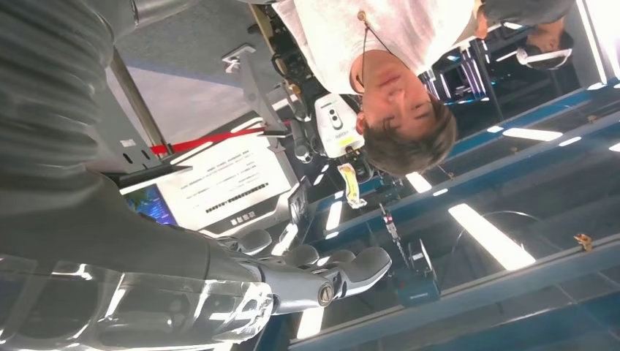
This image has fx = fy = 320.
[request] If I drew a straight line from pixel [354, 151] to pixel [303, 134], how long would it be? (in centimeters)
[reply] Around 36.5cm, point to point.
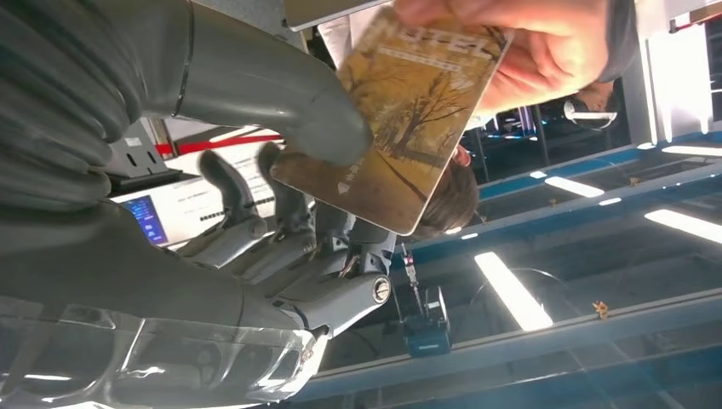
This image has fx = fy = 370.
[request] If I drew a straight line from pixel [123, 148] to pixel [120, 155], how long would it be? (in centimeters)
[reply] Around 3.8cm, point to point.
